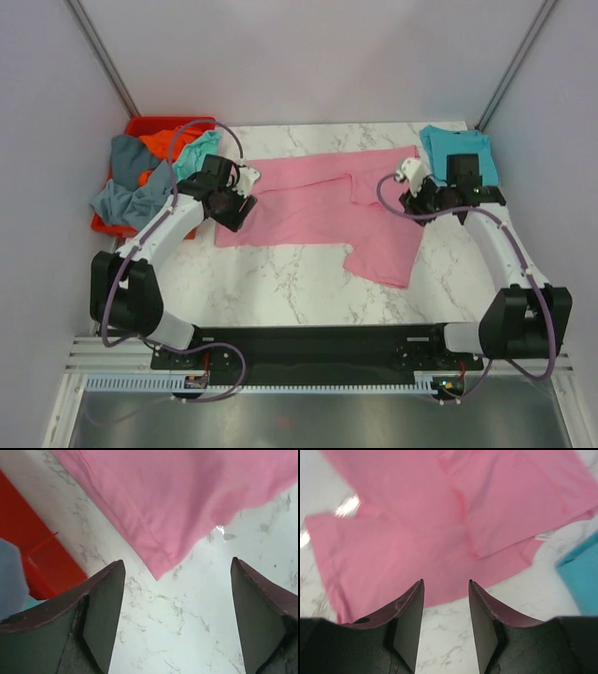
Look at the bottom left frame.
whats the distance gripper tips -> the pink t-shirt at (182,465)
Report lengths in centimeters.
The pink t-shirt at (182,465) is 10.8 centimeters away.
